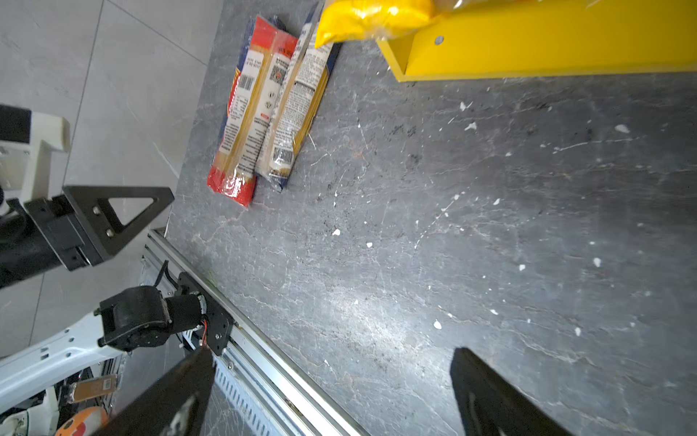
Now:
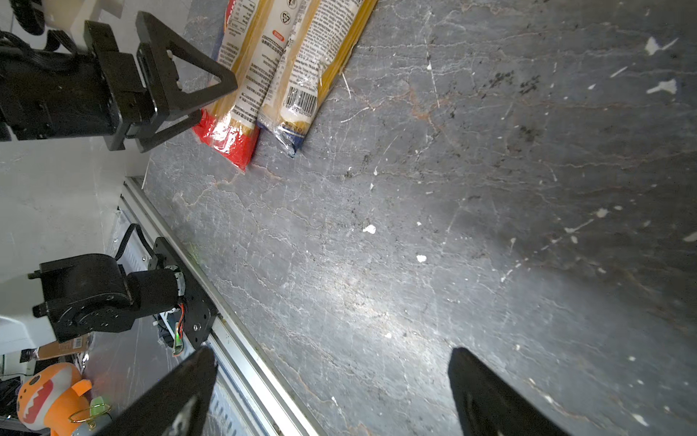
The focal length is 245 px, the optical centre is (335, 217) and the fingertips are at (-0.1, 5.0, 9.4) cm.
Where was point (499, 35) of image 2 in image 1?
[393, 105]
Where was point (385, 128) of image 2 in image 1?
[338, 165]
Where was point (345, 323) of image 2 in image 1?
[328, 302]
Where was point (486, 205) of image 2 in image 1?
[400, 203]
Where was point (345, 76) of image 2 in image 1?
[310, 135]
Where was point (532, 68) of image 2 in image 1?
[411, 122]
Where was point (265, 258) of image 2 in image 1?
[268, 269]
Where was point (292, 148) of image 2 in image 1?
[280, 186]
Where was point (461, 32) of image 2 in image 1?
[374, 104]
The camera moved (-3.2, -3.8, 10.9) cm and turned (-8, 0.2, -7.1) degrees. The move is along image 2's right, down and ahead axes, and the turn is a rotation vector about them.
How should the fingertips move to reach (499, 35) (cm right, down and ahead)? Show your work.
Match in image 1: (393, 105)
Lens distortion: small
With the camera's turn undone = (393, 105) rotated by (8, -0.2, 7.1) degrees = (413, 70)
Disparity in x = 413 − 499 = -86 px
Pixels from centre = 413 − 335 = 78 px
Depth = (focal length × move right − pixels from centre × move ahead) ÷ disparity = (245 × (-3.2) − 78 × 10.9) ÷ (-86) = (-784 − 850.2) ÷ (-86) = -1634.2 ÷ (-86) = 19.0 cm
Right of the camera ≈ 12.8 cm
Down from the camera ≈ -13.3 cm
Offset = (right, down, depth) − fingertips = (12.8, -13.3, 19.0) − (-0.1, 5.0, 9.4) = (12.9, -18.3, 9.6) cm
Between the fingers? no
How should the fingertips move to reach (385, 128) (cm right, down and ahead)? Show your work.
Match in image 1: (338, 165)
Lens distortion: small
With the camera's turn undone = (338, 165) rotated by (8, -0.2, 7.1) degrees = (346, 129)
Disparity in x = 346 − 385 = -39 px
Pixels from centre = 346 − 335 = 11 px
Depth = (focal length × move right − pixels from centre × move ahead) ÷ disparity = (245 × (-3.2) − 11 × 10.9) ÷ (-39) = (-784 − 119.9) ÷ (-39) = -903.9 ÷ (-39) = 23.2 cm
Right of the camera ≈ 4.7 cm
Down from the camera ≈ -7.9 cm
Offset = (right, down, depth) − fingertips = (4.7, -7.9, 23.2) − (-0.1, 5.0, 9.4) = (4.8, -12.9, 13.8) cm
Between the fingers? no
